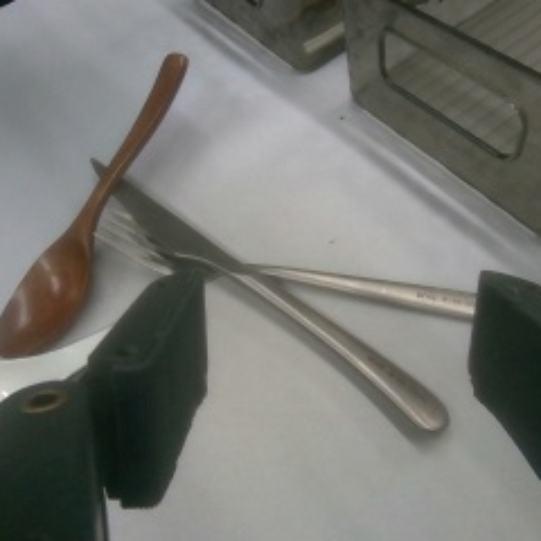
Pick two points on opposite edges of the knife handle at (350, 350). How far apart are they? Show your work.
Physical size ≈ 10.2 cm
Endpoints: (257, 276), (444, 425)
Apparent size = √((444 − 257)² + (425 − 276)²) = 239 px
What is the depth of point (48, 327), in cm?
22.8
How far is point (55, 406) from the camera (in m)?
0.07
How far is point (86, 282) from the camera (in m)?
0.24
